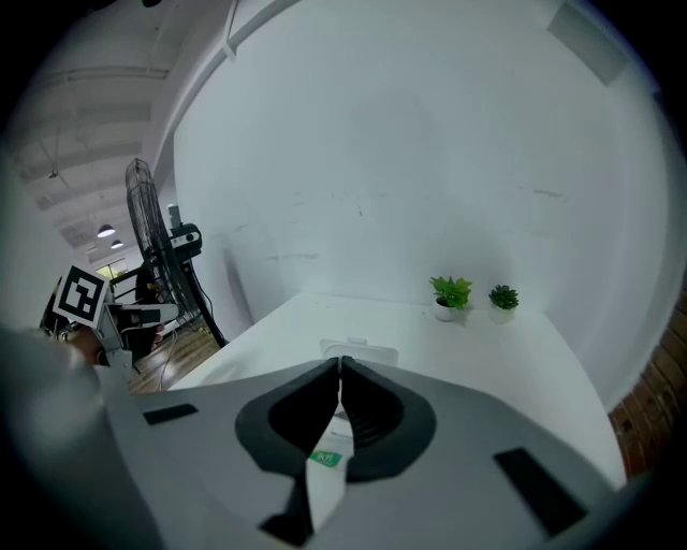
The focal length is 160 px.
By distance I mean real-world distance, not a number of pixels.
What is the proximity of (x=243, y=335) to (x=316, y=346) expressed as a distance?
0.688 feet

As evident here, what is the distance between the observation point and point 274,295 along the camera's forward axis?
0.673m

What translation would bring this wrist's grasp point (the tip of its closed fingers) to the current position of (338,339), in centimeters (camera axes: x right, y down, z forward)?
(-0.1, 8.0, 23.4)

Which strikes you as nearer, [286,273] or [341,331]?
[341,331]

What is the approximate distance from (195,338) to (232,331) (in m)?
1.246

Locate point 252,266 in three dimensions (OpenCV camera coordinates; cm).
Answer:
(-39.9, -5.4, 67.1)

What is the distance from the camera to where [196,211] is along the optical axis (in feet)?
2.541

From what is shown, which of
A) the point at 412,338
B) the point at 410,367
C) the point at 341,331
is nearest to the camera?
the point at 410,367

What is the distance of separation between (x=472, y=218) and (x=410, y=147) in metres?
0.210

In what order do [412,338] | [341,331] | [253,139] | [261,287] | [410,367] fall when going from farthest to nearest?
[261,287], [253,139], [341,331], [412,338], [410,367]

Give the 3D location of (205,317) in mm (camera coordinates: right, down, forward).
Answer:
(-644, 181, 622)

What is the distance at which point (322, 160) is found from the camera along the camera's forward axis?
384 mm

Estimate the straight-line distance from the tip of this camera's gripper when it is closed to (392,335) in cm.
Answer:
26.1

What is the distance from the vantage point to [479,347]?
24.2 cm

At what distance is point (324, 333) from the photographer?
366 millimetres

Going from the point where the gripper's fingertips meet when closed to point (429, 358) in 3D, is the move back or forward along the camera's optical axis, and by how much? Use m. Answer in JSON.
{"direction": "forward", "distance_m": 0.150}

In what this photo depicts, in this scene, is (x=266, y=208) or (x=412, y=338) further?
(x=266, y=208)

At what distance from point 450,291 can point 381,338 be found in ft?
0.589

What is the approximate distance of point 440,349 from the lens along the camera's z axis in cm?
26.8

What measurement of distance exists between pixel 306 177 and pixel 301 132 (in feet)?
0.471

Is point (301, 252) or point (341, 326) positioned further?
point (301, 252)

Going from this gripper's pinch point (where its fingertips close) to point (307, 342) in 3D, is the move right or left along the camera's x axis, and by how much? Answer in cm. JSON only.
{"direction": "left", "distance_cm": 7.0}

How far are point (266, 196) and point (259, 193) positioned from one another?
0.043 meters

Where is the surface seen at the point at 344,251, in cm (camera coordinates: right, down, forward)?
(0.5, -7.7, 45.9)

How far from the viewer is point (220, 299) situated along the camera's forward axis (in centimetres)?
98.9

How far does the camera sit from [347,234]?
43.6 cm

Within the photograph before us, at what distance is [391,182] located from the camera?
1.112 feet
